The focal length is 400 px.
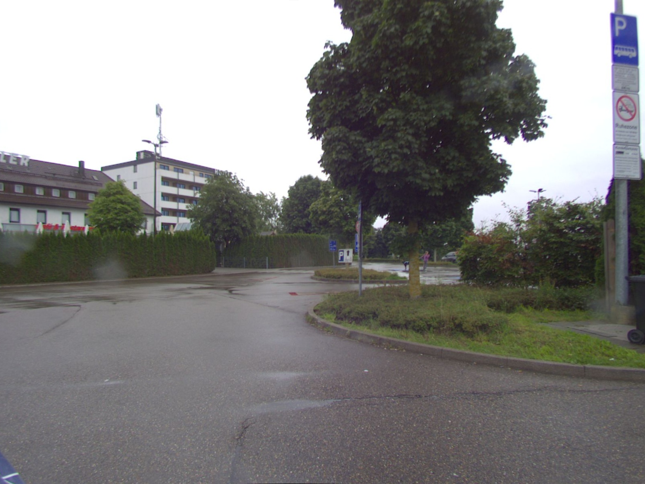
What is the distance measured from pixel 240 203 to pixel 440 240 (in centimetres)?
1992

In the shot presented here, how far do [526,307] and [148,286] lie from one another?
2390cm

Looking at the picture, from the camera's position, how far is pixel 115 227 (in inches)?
1045

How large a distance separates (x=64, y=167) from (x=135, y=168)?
28.3 metres

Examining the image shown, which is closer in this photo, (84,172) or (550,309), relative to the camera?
(550,309)

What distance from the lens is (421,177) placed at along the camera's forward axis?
274 inches

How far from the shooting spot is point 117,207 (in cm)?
2694

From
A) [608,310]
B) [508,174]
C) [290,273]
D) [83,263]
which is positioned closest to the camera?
[508,174]

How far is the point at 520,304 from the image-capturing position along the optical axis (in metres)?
8.39

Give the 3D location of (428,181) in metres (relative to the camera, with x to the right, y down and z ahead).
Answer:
(1.82, -1.02, 7.11)

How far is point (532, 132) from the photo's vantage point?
7445 mm

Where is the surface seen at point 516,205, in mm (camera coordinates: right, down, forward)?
(5277, -963, 11390)

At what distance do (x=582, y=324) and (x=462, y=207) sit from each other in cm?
288

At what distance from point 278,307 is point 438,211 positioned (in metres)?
4.75

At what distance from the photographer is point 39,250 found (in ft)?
73.2

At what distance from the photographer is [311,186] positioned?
50.4 metres

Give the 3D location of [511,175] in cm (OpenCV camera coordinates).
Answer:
(320, -111, 707)

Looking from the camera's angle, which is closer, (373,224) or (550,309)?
(550,309)

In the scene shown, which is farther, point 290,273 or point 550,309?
point 290,273

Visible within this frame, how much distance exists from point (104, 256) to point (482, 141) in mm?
24109

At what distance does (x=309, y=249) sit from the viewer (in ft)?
131

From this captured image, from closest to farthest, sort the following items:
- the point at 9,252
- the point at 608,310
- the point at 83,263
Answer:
the point at 608,310, the point at 9,252, the point at 83,263

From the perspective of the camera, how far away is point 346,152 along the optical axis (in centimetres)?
698
